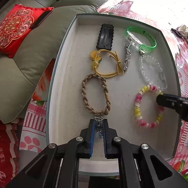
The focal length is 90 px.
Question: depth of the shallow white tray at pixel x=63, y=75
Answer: approx. 13.8 centimetres

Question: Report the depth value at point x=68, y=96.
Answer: approx. 13.5 centimetres

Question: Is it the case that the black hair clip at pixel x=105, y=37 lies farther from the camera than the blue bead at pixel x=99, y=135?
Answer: yes

